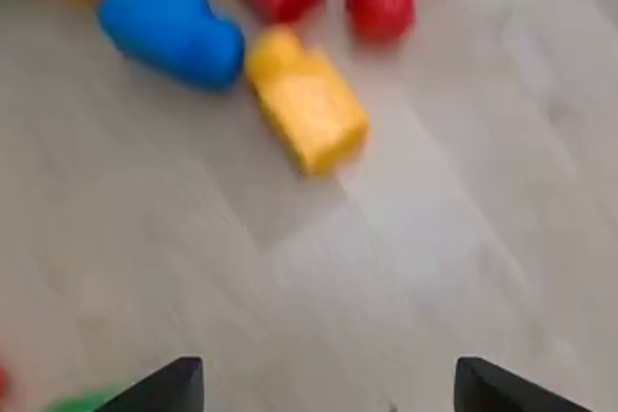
Which is nearer to the fingertips of the gripper, the blue block or the yellow single-stud brick at (309, 102)?
the yellow single-stud brick
